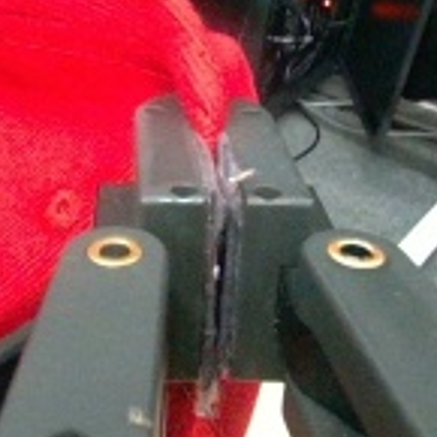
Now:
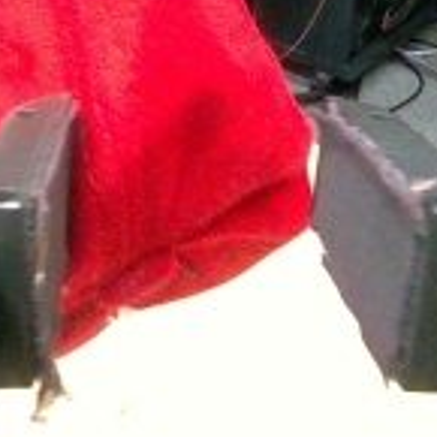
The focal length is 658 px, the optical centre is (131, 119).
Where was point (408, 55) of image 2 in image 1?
[307, 106]
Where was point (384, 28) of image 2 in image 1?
[286, 80]
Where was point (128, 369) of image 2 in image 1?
out of view
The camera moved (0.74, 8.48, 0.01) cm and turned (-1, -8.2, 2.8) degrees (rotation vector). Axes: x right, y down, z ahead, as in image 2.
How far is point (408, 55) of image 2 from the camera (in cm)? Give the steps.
Same point in image 1: (307, 106)
Lens distortion: small
Corrected for the turn = (307, 106) rotated by (1, 8.2, -2.8) degrees = (412, 82)
Disparity in y = 82 - 55 = 27 px
Pixels from centre = 82 - 119 = -37 px
Depth = (focal length * move down - pixels from centre * move ahead) / disparity = (658 * 8.48 - (-37) * 0.01) / 27 = (5579.84 - (-0.37)) / 27 = 5580.21 / 27 = 206.7 cm
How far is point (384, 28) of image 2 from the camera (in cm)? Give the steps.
Same point in image 1: (286, 80)
Lens distortion: small
Corrected for the turn = (286, 80) rotated by (1, 8.2, -2.8) degrees = (387, 56)
Disparity in y = 56 - 28 = 28 px
Pixels from centre = 56 - 119 = -63 px
Depth = (focal length * move down - pixels from centre * move ahead) / disparity = (658 * 8.48 - (-63) * 0.01) / 28 = (5579.84 - (-0.63)) / 28 = 5580.47 / 28 = 199.3 cm
